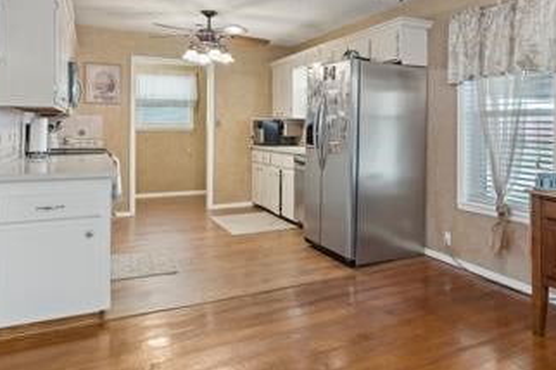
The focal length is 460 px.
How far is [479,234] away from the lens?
381 centimetres

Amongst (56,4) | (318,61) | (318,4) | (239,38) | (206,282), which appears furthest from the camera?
(239,38)

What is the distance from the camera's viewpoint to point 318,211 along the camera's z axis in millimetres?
4807

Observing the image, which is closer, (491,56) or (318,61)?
(491,56)

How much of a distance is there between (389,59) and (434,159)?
3.59ft

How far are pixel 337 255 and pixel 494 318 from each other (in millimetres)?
1754

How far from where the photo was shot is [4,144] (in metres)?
3.88

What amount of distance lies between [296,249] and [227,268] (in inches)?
32.7

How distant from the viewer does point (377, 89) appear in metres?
4.10

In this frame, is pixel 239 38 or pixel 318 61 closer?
pixel 318 61

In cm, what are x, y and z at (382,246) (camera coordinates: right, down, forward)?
(102, 57, 437)

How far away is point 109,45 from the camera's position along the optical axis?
6.84m

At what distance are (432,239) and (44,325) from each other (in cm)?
315

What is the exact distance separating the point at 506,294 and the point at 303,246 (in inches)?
87.2

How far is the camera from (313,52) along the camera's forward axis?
595 centimetres

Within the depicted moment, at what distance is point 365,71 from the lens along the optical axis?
403cm

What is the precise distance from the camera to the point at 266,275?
416 cm

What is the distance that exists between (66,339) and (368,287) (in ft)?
6.70

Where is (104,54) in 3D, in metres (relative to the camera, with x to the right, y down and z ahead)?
(-2.36, -1.89, 6.83)

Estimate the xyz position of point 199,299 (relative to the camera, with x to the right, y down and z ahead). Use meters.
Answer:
(-0.52, 0.81, 3.70)

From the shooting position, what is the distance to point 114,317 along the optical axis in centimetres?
351

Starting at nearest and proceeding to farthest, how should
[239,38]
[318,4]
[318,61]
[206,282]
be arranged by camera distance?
[206,282] → [318,4] → [318,61] → [239,38]
